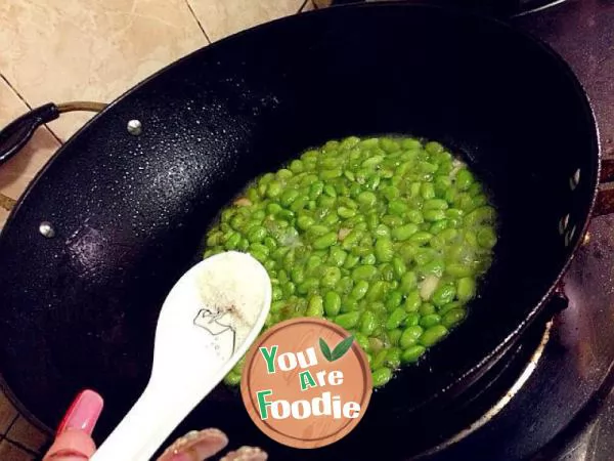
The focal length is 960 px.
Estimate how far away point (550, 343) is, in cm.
45.1
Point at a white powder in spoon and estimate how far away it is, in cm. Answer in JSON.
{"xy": [231, 295], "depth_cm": 48.0}
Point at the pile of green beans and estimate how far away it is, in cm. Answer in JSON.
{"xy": [366, 242], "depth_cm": 49.6}
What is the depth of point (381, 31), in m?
0.526
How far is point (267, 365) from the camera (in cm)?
45.6
